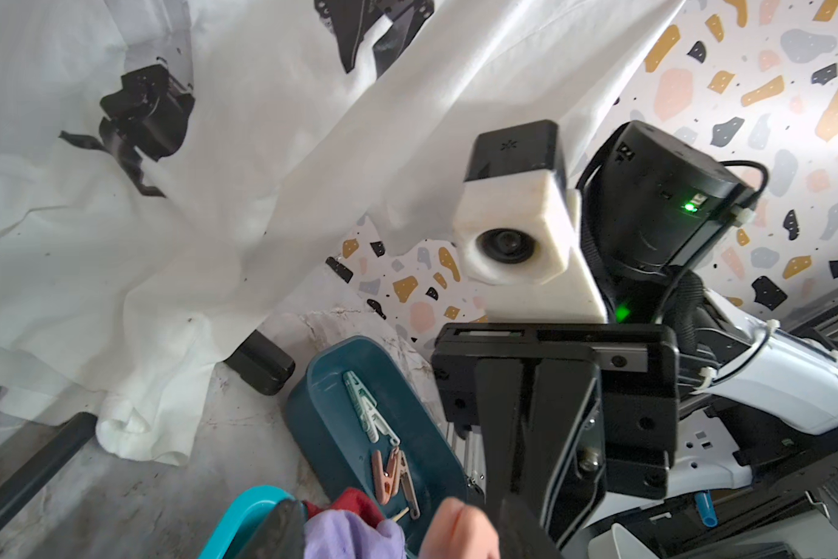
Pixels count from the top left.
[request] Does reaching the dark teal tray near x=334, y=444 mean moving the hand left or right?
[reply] Left, no doubt.
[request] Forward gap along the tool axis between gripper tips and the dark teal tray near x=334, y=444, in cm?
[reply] 23.8 cm more.
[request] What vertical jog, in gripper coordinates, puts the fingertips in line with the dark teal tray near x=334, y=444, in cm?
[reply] It's 23.1 cm down.
